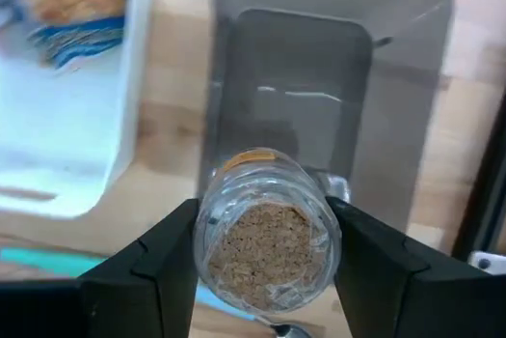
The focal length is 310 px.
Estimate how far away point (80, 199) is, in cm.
20.0
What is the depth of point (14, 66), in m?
0.257
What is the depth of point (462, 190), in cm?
28.5
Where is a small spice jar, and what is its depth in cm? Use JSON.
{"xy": [268, 235], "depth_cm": 8.4}
